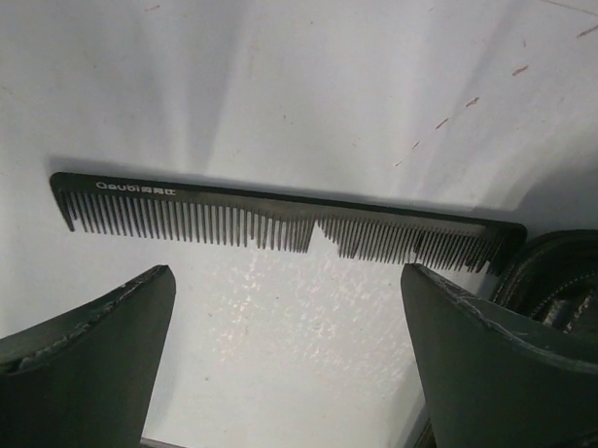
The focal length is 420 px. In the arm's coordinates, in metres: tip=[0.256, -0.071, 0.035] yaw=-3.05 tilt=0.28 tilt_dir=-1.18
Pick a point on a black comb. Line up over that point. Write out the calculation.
Black comb: at (108, 205)
Going straight down, the gripper lands at: (292, 232)
Gap right in the image ≈ -0.075 m
Gap up in the image ≈ 0.009 m
Image right, in the arm's axes = (cos(yaw), sin(yaw)) = (cos(-3.05), sin(-3.05)) = (-0.996, -0.091)
Image up, in the arm's axes = (-sin(yaw), cos(yaw)) = (0.091, -0.996)
Move = gap right · image right + gap up · image up = -0.075 · (-0.996, -0.091) + 0.009 · (0.091, -0.996) = (0.076, -0.002) m
Target = tip + move = (0.256, -0.071) + (0.076, -0.002) = (0.332, -0.073) m
Length of the move = √(0.076² + (-0.002)²) = 0.076 m
Lined up already (within 0.02 m)? 0.076 ≥ 0.02, so no
